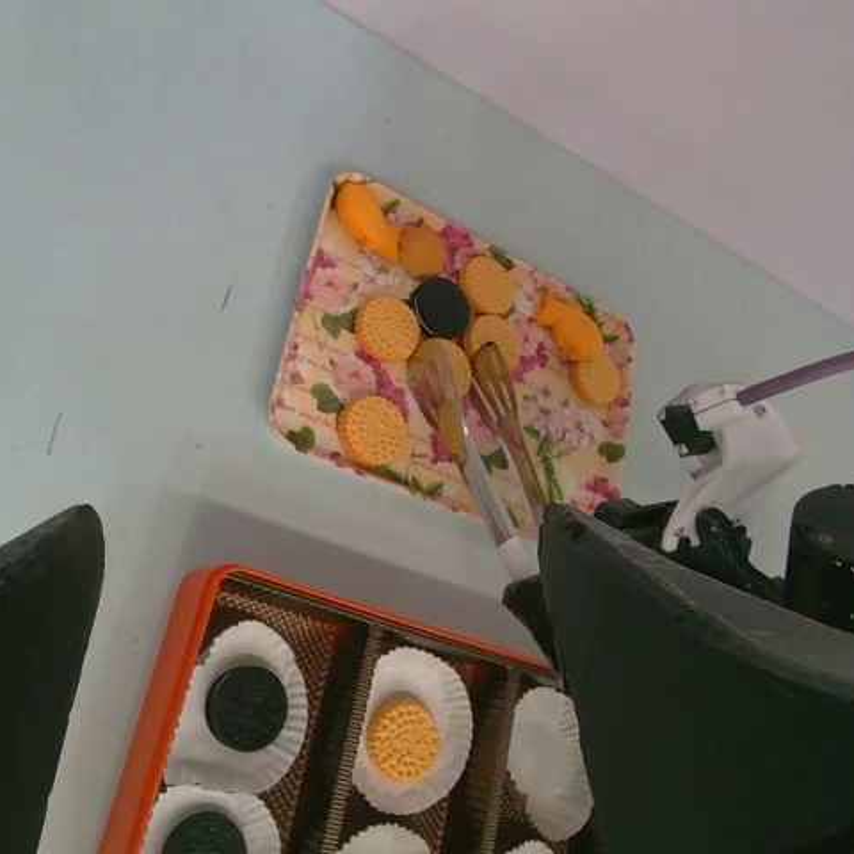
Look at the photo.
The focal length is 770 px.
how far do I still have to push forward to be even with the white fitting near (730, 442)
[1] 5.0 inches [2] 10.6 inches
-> [1]
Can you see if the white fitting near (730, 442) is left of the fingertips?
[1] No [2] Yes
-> [1]
